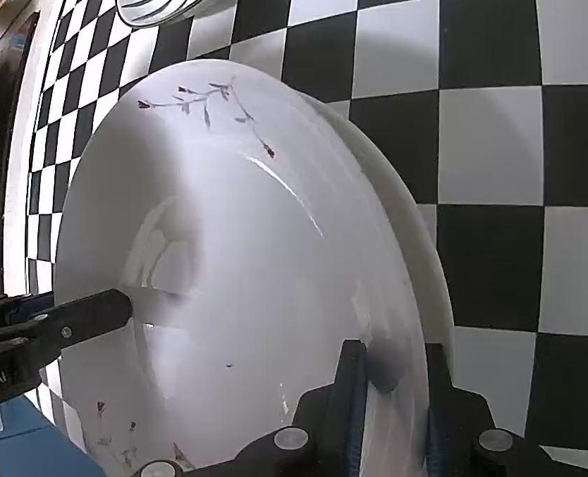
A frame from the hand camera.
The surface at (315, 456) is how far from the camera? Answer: 7.3 cm.
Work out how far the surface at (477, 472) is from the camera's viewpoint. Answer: 6.5 cm.
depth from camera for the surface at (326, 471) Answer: 7.0 cm.
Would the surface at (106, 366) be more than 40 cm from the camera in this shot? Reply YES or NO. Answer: NO.
